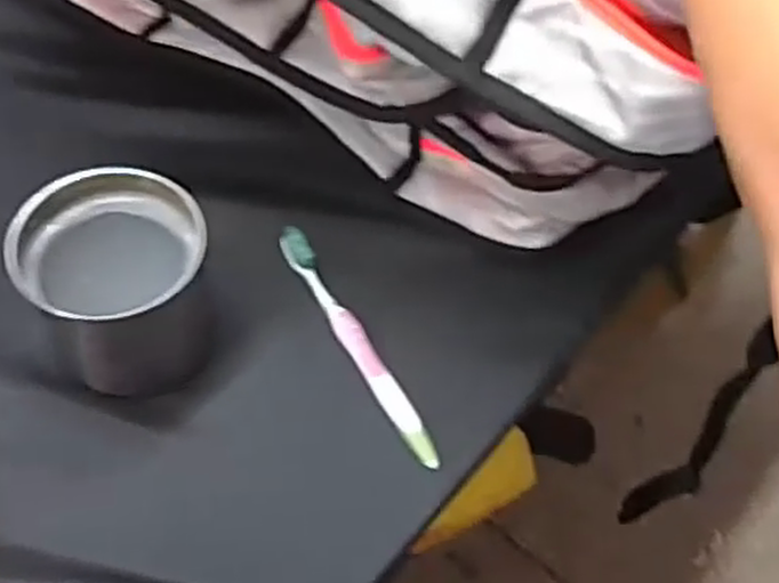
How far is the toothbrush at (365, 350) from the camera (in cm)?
54.4
